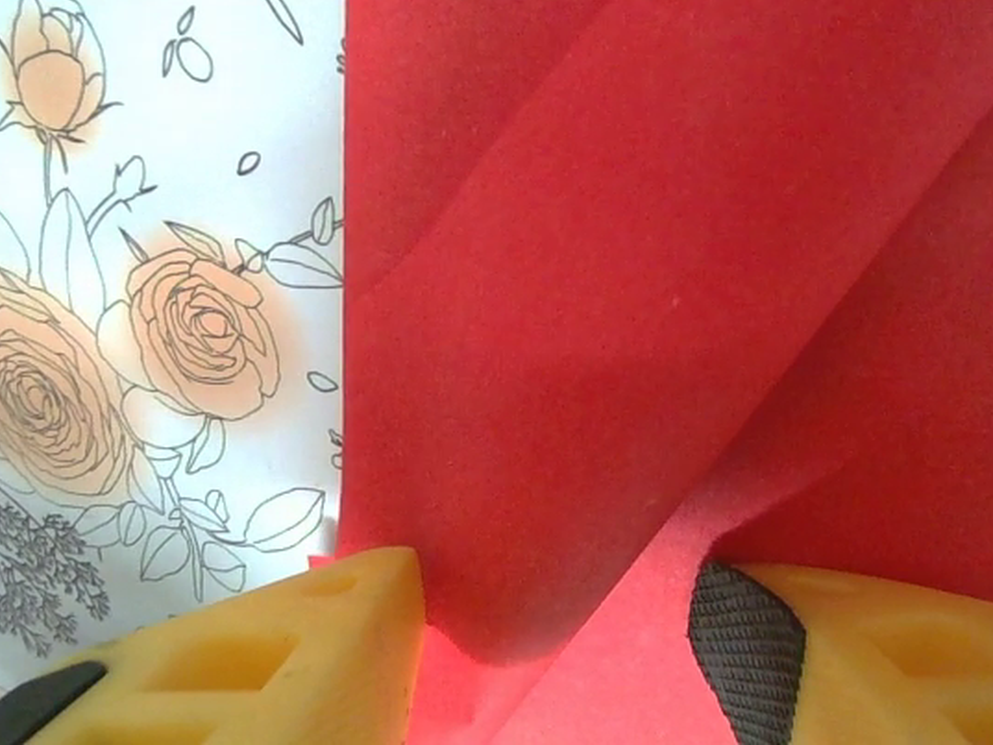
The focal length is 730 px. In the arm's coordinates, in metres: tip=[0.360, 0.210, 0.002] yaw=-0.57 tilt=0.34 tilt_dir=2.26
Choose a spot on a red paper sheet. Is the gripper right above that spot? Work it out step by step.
Red paper sheet: pixel (659, 93)
Spot straight below the gripper: (585, 575)
Error right in the picture ≈ 0.009 m
Error up in the picture ≈ 0.060 m
Picture right, in the arm's axes = (cos(yaw), sin(yaw)) = (cos(-0.57), sin(-0.57)) = (0.842, -0.540)
Picture up, in the arm's axes = (-sin(yaw), cos(yaw)) = (0.540, 0.842)
Move = error right * picture right + error up * picture up = 0.009 * (0.842, -0.540) + 0.060 * (0.540, 0.842) = (0.040, 0.046) m
New position = tip + move = (0.360, 0.210) + (0.040, 0.046) = (0.400, 0.256) m
Length of the move = sqrt(0.040^2 + 0.046^2) = 0.061 m
Lined up (within 0.02 m)? 0.061 >= 0.02, so no
